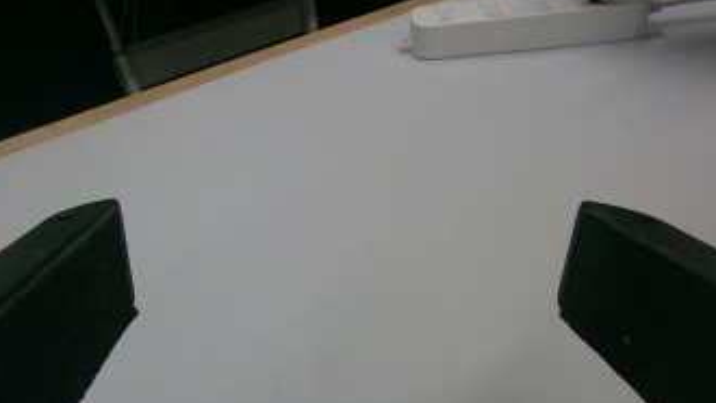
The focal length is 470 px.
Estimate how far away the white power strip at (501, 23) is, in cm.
39.8
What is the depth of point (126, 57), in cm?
163.2
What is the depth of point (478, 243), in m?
0.253
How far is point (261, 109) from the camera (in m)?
0.428
